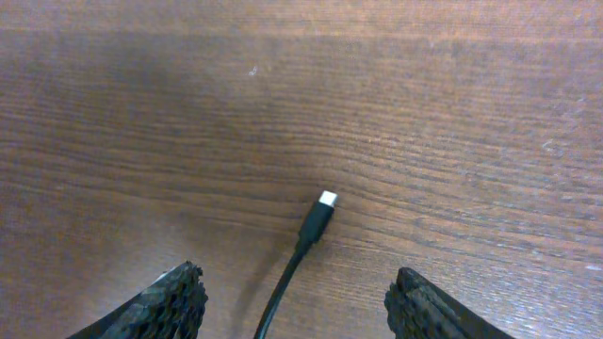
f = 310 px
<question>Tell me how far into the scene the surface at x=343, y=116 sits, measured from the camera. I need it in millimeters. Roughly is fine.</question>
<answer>Approx. 159 millimeters.</answer>
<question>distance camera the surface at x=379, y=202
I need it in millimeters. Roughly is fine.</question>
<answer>Approx. 149 millimeters.</answer>
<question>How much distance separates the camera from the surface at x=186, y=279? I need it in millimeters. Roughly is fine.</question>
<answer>Approx. 84 millimeters.</answer>
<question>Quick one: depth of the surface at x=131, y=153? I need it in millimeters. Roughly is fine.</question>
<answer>Approx. 177 millimeters.</answer>
